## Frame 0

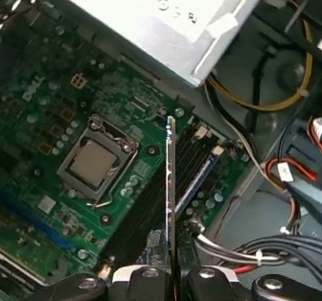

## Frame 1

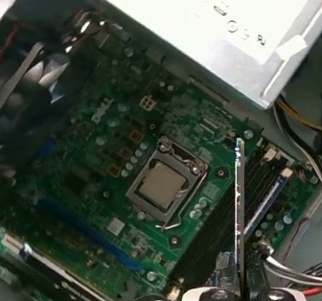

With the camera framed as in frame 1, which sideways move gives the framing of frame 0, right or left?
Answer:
right
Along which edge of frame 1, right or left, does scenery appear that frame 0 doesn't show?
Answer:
left
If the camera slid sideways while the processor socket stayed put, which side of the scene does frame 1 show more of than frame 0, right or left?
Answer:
left
